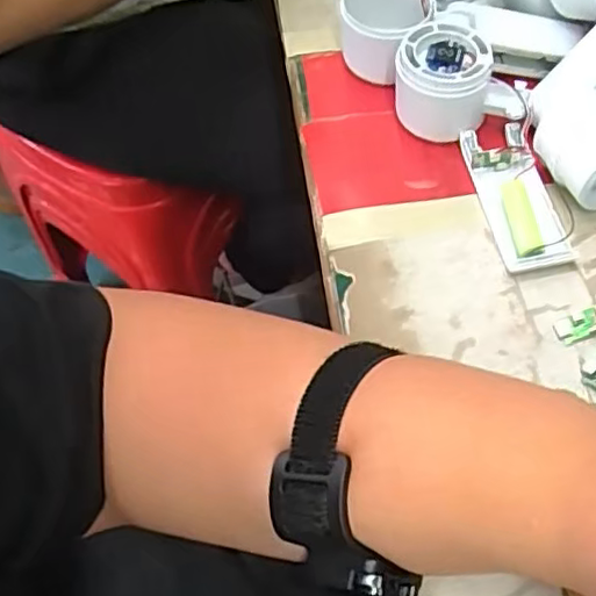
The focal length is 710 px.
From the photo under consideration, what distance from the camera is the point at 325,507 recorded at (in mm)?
258

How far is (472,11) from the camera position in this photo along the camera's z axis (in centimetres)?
44.6

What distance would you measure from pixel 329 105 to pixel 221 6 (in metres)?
0.328

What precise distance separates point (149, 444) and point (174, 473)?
0.058 ft

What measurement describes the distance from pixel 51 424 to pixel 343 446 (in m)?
0.140

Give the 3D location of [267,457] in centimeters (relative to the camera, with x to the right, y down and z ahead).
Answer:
(-1.0, 6.0, 28.2)

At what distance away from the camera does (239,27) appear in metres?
0.722

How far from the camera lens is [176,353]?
13.00 inches

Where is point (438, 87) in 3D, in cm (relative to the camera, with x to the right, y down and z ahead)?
(8.2, -12.3, 40.1)

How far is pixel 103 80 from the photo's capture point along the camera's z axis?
0.720 metres

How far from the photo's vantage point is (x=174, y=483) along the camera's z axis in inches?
12.60

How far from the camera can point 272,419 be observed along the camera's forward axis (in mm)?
281

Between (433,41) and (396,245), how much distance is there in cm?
12.9

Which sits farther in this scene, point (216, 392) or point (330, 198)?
point (330, 198)

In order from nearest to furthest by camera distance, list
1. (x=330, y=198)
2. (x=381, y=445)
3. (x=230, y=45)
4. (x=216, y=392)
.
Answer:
(x=381, y=445), (x=216, y=392), (x=330, y=198), (x=230, y=45)

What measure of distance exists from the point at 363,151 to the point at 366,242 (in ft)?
0.222

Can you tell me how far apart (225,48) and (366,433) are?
558 mm

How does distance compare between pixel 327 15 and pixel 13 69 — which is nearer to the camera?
pixel 327 15

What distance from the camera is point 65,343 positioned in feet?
1.091

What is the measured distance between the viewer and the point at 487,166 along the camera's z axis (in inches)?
16.05

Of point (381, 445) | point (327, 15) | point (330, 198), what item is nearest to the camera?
point (381, 445)

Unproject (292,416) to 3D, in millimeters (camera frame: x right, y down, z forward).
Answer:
(0, 45, 279)

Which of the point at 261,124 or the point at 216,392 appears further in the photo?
the point at 261,124
